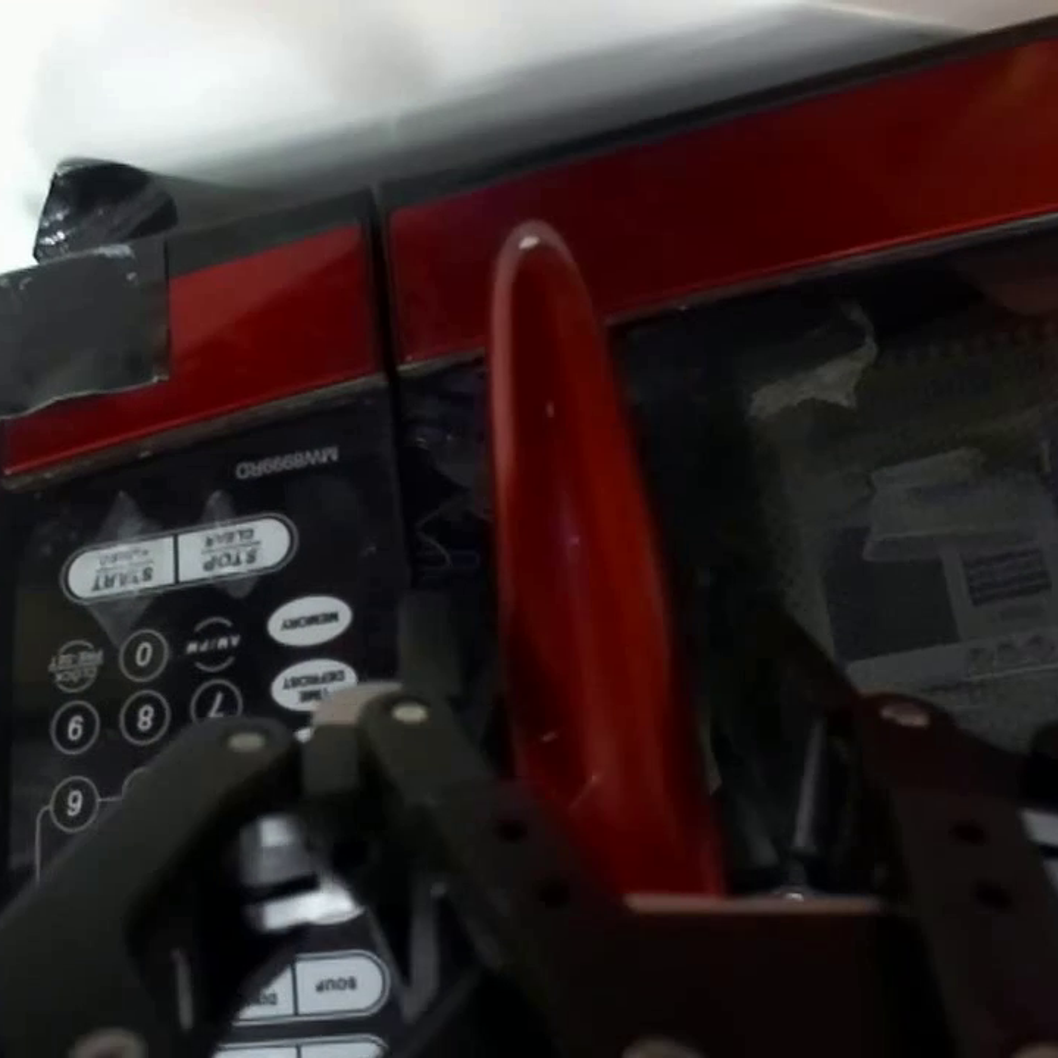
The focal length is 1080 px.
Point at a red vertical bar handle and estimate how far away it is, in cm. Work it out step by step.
Location: (567, 542)
Endpoints: (498, 583), (658, 550)
Apparent span = √((658 - 498)² + (583 - 550)²) = 163 px
Physical span ≈ 2.5 cm
Depth = focal length · physical span / apparent span = 1080 · 2.5 / 163 = 16.6 cm
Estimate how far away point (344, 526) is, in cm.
22.0
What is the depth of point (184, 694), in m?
0.218
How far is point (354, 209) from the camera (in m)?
0.239
